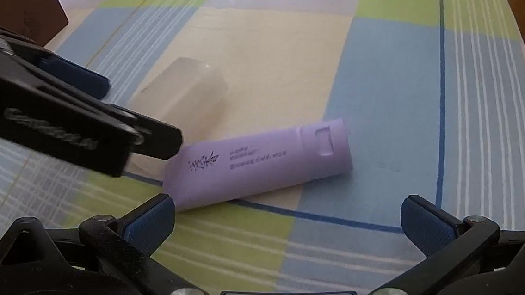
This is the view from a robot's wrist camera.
Operator: If the tube were nudged slightly to the right from the camera's view, would the tube and the cup end up further apart or closer together?
Robot: further apart
Operator: To slide the cup away from the tube, which way do I push it, left or right, from the camera's view?
Robot: left
Operator: Zoomed in at the top of this image and scrolling down, which of the tube or the cup comes into view first?
Robot: the cup
